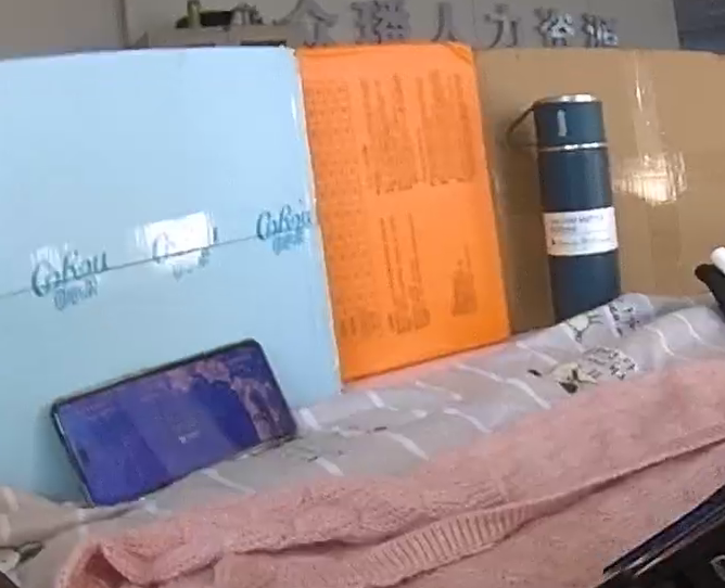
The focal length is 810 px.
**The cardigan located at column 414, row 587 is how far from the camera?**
~27.5 cm

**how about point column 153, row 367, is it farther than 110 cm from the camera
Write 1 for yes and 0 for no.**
0

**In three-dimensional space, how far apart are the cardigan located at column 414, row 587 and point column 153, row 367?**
~27.7 cm

